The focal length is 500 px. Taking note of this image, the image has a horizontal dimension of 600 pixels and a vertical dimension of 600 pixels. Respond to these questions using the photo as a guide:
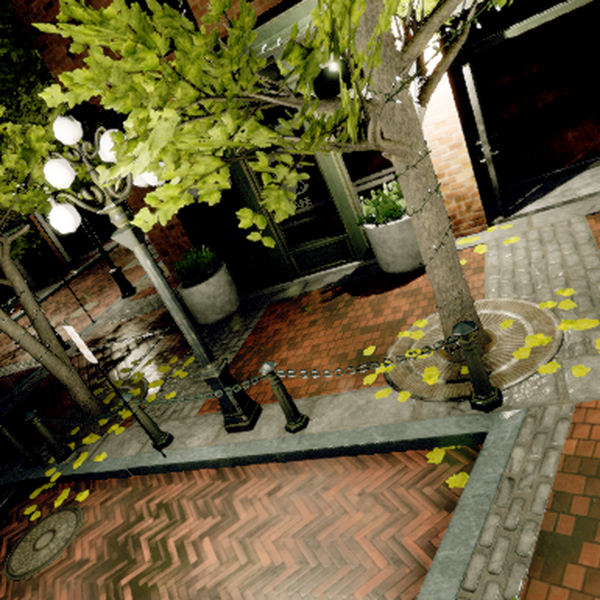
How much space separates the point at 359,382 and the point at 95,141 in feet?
12.0

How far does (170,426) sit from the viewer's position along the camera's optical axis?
6.61 m

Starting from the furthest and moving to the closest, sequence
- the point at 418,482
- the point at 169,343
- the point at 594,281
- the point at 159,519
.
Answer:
the point at 169,343
the point at 594,281
the point at 159,519
the point at 418,482

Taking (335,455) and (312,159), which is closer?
(335,455)

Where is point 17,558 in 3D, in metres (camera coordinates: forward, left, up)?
(5.59, 3.39, -3.12)

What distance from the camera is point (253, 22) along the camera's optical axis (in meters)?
3.15

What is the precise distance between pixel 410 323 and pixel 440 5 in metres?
3.57

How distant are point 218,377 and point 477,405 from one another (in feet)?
8.93

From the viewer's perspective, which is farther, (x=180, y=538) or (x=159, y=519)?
(x=159, y=519)

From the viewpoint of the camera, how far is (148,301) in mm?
12935

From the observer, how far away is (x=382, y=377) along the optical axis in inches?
221

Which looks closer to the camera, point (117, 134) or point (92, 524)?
point (117, 134)

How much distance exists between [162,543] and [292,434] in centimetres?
174

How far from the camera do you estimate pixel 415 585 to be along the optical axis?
3393 mm

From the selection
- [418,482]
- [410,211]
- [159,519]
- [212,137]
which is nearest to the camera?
[212,137]

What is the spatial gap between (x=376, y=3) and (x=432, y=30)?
0.46 m

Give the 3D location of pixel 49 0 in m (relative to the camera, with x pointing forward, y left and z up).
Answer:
(7.96, 3.83, 4.49)

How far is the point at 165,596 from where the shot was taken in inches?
165

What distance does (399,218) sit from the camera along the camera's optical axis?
7.29 meters

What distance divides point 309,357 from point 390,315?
1.24 m

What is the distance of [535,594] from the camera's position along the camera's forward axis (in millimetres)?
2923

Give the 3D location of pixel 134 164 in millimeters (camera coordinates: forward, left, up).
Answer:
(2977, 969, 774)

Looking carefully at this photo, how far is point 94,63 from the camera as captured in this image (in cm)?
246
